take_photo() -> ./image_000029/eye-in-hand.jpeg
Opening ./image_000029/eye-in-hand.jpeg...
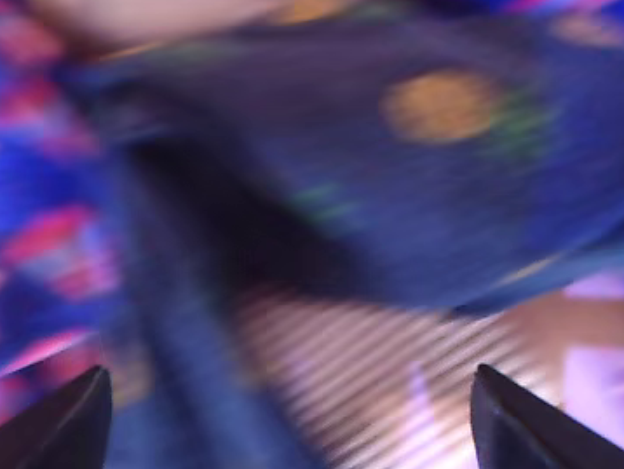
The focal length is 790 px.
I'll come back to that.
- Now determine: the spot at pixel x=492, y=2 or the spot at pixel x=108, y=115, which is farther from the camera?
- The spot at pixel x=492, y=2
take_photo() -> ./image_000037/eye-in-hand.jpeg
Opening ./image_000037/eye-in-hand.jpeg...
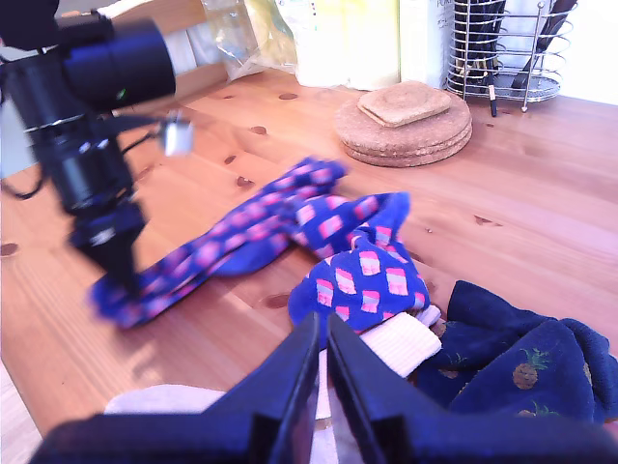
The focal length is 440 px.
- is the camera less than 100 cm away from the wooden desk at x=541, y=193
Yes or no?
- Yes
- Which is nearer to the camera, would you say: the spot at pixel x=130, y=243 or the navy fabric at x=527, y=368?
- The navy fabric at x=527, y=368
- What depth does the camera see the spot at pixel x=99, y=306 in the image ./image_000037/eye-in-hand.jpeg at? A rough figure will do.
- 37 cm
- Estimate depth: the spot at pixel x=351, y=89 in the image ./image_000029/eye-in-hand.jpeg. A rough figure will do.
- 14 cm
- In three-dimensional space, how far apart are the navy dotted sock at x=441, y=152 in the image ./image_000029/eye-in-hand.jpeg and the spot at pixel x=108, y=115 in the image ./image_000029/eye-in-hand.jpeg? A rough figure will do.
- 6 cm
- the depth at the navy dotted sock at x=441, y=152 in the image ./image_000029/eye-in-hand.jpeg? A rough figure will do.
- 13 cm
